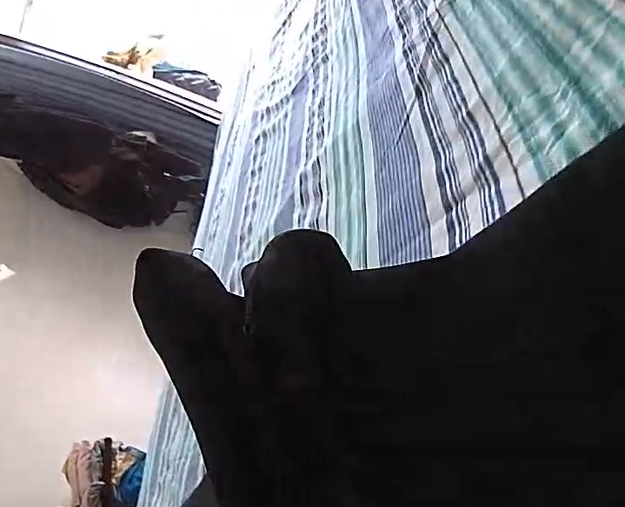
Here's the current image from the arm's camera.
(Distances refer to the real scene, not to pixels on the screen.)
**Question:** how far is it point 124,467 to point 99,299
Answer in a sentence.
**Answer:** From point 124,467 to point 99,299 it is 102 centimetres.

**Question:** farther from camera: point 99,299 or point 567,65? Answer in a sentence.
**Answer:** Of point 99,299 and point 567,65, the more remote from the camera is point 99,299.

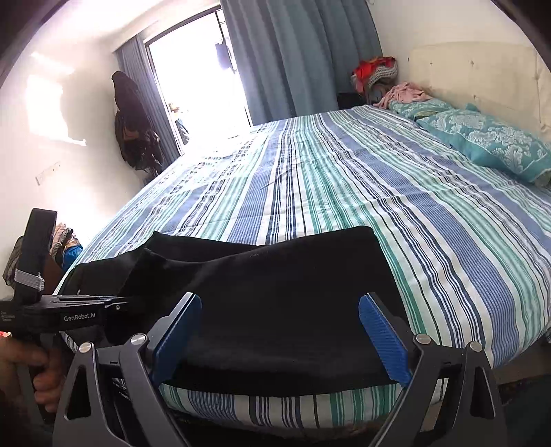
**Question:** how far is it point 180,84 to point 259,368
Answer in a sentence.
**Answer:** From point 180,84 to point 259,368 it is 377 centimetres.

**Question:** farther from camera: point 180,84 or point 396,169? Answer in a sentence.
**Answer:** Of point 180,84 and point 396,169, the more remote from the camera is point 180,84.

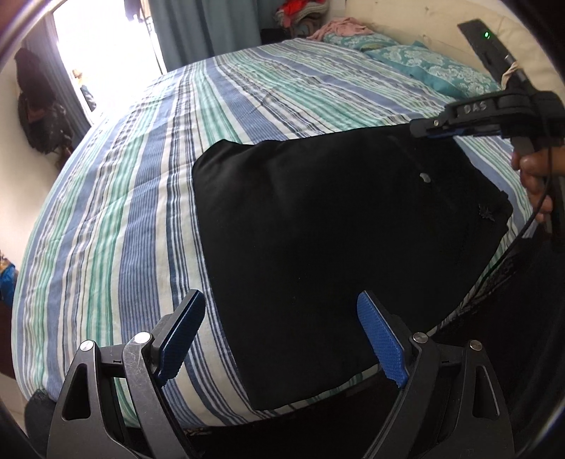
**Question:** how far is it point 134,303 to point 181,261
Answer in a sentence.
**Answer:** From point 134,303 to point 181,261 it is 7 centimetres.

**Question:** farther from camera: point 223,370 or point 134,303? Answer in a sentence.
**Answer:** Of point 223,370 and point 134,303, the more remote from the camera is point 134,303.

